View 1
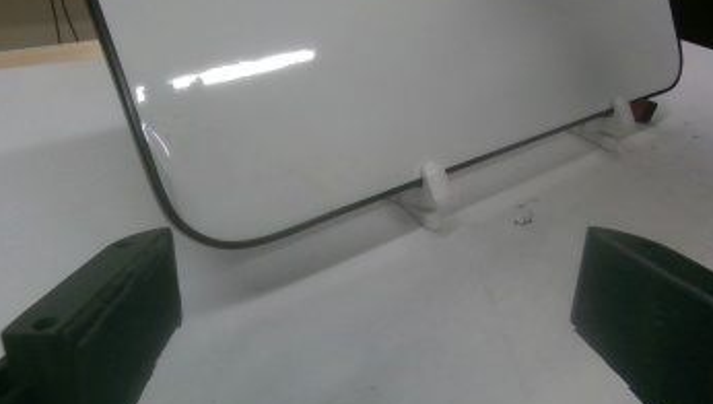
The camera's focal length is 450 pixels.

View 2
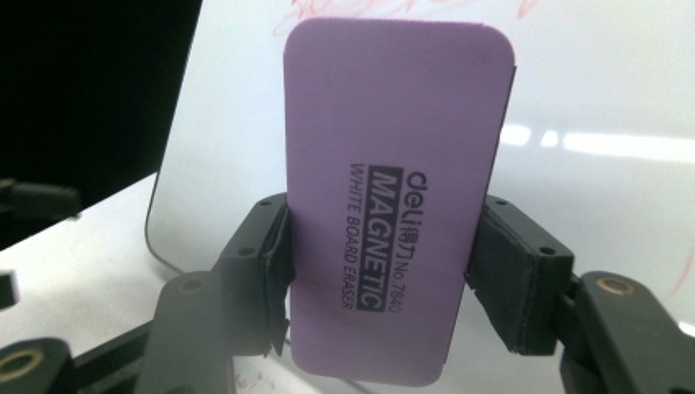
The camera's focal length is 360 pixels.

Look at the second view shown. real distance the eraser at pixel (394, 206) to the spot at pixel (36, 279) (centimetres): 44.4
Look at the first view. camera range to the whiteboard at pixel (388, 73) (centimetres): 21.7
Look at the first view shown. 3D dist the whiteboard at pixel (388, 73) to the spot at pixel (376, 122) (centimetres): 2.6
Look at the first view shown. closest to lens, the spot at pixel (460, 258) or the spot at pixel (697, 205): spot at pixel (460, 258)
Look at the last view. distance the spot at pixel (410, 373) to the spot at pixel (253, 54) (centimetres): 26.1
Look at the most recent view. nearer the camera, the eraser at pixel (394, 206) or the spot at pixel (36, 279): eraser at pixel (394, 206)
